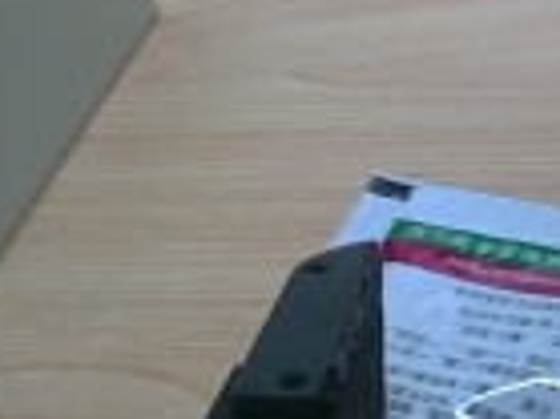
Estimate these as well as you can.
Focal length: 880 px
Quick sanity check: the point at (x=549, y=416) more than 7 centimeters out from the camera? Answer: Yes.
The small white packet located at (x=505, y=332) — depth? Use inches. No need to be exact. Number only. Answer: 6
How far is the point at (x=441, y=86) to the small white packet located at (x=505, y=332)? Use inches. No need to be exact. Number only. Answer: 3
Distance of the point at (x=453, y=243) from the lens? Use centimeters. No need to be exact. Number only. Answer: 18
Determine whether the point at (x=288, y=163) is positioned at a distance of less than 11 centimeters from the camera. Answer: No.
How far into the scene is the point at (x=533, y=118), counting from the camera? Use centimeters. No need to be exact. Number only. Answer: 20
